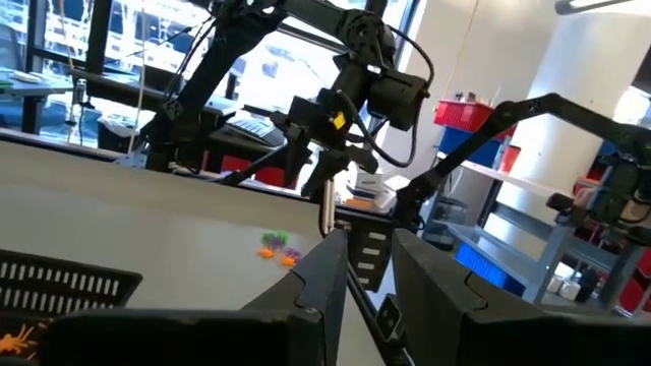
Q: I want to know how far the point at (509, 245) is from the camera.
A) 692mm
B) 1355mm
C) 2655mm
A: C)
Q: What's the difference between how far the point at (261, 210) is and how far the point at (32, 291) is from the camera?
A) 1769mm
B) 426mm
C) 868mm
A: B)
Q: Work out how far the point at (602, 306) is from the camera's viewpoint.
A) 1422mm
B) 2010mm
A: B)
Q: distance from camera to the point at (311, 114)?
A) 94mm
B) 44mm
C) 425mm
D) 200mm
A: C)
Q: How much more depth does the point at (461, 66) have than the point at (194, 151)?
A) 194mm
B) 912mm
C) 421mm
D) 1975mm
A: D)
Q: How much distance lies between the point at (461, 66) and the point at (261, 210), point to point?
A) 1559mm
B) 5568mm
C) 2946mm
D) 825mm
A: C)
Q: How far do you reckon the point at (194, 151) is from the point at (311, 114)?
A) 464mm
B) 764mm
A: B)
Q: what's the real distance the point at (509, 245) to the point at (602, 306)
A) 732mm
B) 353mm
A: A)
